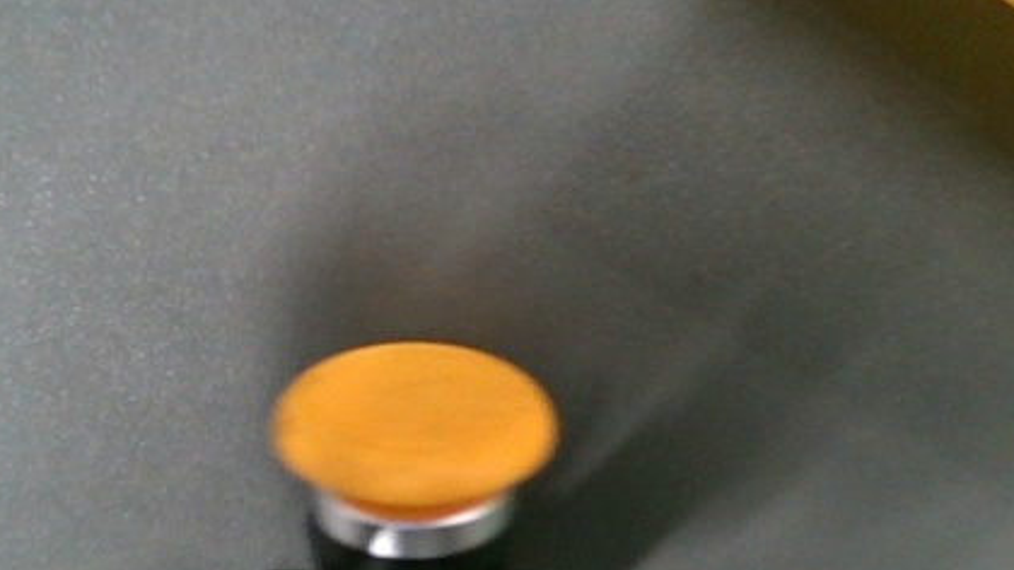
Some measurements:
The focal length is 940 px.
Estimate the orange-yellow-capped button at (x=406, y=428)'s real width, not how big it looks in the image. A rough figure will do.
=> 4 cm
